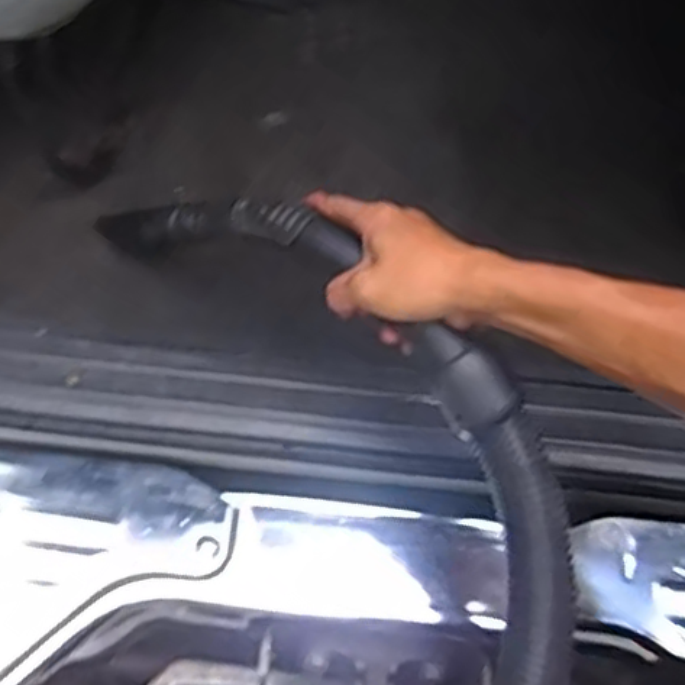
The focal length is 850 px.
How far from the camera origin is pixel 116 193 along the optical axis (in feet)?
2.457

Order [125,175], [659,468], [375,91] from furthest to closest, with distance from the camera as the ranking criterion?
1. [375,91]
2. [125,175]
3. [659,468]

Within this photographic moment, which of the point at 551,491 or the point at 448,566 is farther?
the point at 448,566

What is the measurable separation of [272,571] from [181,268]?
0.421 metres

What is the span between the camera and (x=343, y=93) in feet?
2.832

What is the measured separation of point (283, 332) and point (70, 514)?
21.5 centimetres

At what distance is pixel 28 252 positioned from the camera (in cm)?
71.2

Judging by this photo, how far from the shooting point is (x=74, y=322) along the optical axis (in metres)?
0.683

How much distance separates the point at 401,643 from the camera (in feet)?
2.232

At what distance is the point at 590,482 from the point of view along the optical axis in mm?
672

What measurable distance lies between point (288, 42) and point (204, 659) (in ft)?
2.062

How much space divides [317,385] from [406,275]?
20.3 centimetres

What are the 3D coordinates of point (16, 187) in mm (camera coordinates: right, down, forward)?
(-300, -143, 752)

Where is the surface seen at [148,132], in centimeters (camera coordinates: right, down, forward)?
(-18.0, -19.5, 76.0)

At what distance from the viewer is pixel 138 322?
69.0cm

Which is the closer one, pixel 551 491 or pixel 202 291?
pixel 551 491

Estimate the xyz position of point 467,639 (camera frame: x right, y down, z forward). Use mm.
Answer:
(89, 213, 671)

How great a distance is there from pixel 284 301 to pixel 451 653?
291mm

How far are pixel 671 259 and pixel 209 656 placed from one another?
56.0 cm

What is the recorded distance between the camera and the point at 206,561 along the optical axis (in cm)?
65.2

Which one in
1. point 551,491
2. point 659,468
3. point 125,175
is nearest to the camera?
point 551,491

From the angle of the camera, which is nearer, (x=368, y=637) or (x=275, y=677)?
(x=368, y=637)

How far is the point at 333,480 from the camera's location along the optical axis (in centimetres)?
66.9
